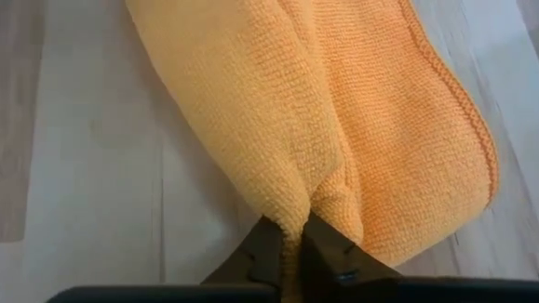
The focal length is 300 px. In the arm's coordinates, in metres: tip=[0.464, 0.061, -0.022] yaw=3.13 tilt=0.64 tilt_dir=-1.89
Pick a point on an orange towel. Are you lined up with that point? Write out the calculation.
Orange towel: at (312, 190)
Going straight down, the gripper lands at: (281, 219)
Gap right in the picture ≈ 0.006 m
Gap up in the picture ≈ 0.008 m
Picture right, in the arm's axes = (cos(yaw), sin(yaw)) = (cos(3.13), sin(3.13)) = (-1.000, 0.012)
Picture up, in the arm's axes = (-sin(yaw), cos(yaw)) = (-0.012, -1.000)
Move = gap right × picture right + gap up × picture up = 0.006 × (-1.000, 0.012) + 0.008 × (-0.012, -1.000) = (-0.006, -0.008) m
Goal = tip + move = (0.464, 0.061) + (-0.006, -0.008) = (0.458, 0.053) m
Length of the move = √((-0.006)² + (-0.008)²) = 0.010 m
Lined up (within 0.02 m)? 0.010 < 0.02, so yes
